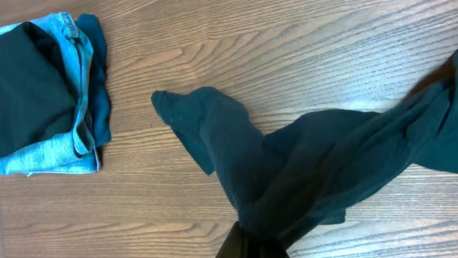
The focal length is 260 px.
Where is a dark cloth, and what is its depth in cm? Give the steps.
Pixel: (37, 94)
Endpoints: (38, 27), (38, 141)
Size in the image = 141 - 27 = 114 px
Actual size ~ 16.6 cm
Distance = focal length * actual size / size in the image = 260 * 16.6 / 114 = 37.9 cm
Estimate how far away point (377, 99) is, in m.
0.338
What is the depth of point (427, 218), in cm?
32.8
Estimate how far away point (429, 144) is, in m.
0.313
